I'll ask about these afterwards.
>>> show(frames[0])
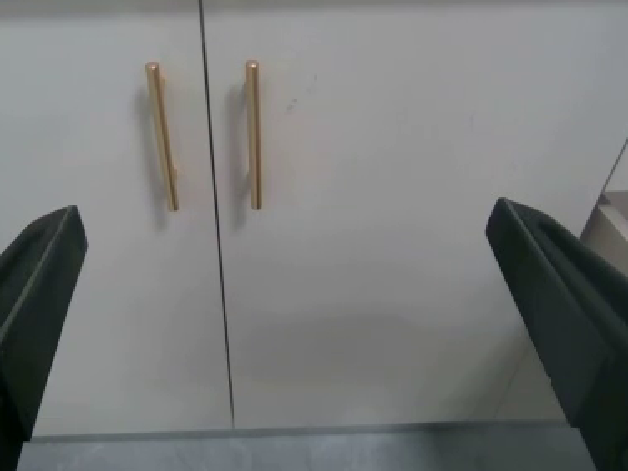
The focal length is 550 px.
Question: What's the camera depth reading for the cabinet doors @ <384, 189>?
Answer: 55.9 centimetres

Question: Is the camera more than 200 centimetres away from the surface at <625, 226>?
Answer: No

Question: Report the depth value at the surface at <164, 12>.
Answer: 40.7 centimetres

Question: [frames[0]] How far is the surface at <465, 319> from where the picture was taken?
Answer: 71.5 centimetres

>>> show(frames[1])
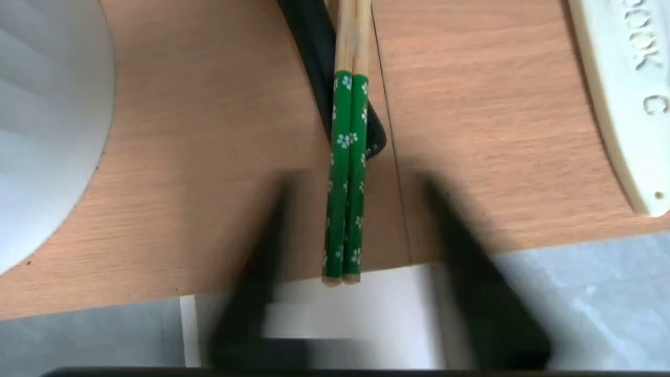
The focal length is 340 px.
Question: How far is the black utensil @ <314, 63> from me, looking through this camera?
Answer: 14.0 centimetres

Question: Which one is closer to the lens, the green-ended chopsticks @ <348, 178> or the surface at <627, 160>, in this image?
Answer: The green-ended chopsticks @ <348, 178>

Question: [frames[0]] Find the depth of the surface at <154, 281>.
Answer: 59.2 centimetres

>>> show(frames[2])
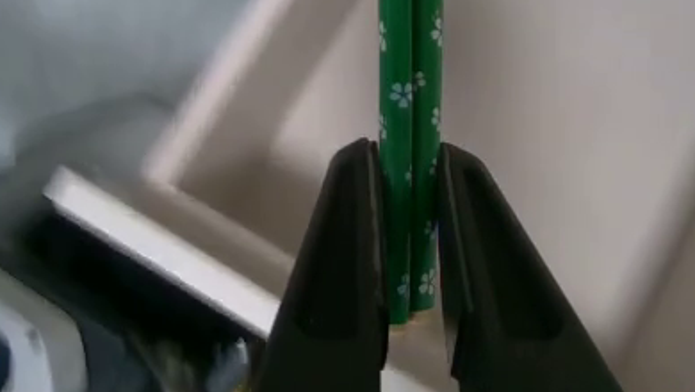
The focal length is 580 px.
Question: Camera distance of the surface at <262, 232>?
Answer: 47.3 centimetres

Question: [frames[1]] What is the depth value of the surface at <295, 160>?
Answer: 14.7 centimetres

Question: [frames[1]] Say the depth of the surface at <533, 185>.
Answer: 14.6 centimetres

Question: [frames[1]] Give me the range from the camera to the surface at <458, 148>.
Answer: 14.8 centimetres

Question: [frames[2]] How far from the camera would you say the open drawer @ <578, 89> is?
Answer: 47.1 centimetres

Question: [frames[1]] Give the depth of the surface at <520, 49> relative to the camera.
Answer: 15.4 centimetres

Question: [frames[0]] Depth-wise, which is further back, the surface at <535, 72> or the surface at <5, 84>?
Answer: The surface at <535, 72>

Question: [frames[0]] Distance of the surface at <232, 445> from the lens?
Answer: 88.5 centimetres

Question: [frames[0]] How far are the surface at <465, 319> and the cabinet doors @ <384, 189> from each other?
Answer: 24.9 centimetres

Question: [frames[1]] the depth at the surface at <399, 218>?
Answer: 14.4 centimetres

